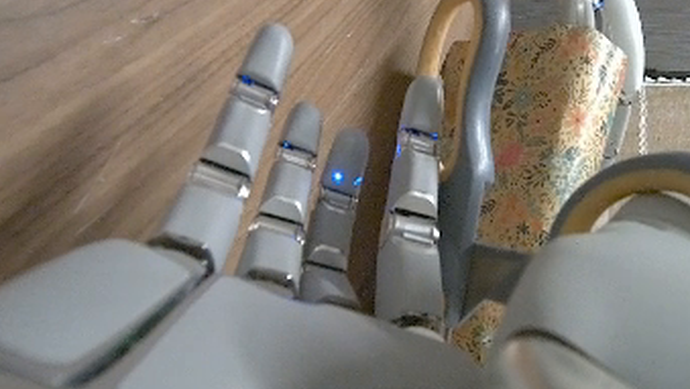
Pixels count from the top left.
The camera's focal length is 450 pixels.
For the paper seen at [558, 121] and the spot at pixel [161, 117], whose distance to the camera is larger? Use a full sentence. Of the paper seen at [558, 121] and the spot at pixel [161, 117], the camera is farther from the paper seen at [558, 121].
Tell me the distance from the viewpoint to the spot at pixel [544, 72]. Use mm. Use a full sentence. The estimated depth of the spot at pixel [544, 72] from the camera is 332 mm.
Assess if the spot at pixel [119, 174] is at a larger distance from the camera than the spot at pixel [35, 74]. Yes.
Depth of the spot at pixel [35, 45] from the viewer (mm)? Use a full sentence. The depth of the spot at pixel [35, 45] is 179 mm.
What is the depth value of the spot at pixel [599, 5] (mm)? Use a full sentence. The z-distance from the camera to the spot at pixel [599, 5] is 357 mm.
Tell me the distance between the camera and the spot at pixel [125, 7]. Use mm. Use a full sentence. The spot at pixel [125, 7] has a depth from the camera of 204 mm.
